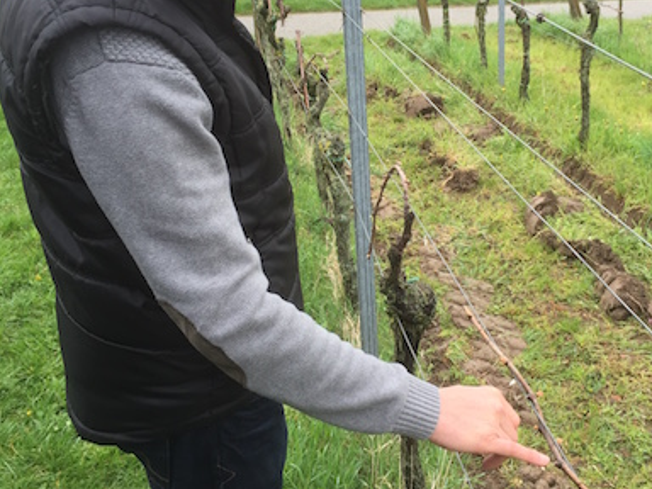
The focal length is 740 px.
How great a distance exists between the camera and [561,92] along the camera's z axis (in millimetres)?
6682

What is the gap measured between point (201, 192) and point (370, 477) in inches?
73.0

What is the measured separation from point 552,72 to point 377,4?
5090mm

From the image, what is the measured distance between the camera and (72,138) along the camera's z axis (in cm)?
91

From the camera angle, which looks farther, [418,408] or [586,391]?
[586,391]

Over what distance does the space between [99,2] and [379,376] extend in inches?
23.8

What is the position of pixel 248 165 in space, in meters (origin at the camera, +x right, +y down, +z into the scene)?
(-0.12, -0.12, 1.16)

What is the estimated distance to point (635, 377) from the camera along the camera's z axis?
3.34 meters

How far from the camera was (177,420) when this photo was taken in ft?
4.46

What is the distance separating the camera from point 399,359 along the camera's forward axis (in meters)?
2.21

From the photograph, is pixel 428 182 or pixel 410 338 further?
pixel 428 182

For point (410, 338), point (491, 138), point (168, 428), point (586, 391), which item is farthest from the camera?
point (491, 138)

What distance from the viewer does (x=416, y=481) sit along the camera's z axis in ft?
7.27

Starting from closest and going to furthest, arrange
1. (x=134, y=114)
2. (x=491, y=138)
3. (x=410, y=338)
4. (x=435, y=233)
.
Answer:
(x=134, y=114) < (x=410, y=338) < (x=435, y=233) < (x=491, y=138)

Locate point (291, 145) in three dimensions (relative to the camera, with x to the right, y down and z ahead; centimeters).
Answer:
(-27, -78, 577)

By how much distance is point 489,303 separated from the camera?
3.98 m

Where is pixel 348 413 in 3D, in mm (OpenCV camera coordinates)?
(33, 232, 1034)

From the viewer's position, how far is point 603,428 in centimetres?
306

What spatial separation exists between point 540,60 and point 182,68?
7.67 metres

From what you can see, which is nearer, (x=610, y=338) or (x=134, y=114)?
(x=134, y=114)

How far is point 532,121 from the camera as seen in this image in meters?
6.08

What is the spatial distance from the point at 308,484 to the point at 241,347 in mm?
1667

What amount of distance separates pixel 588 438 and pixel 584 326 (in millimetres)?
811
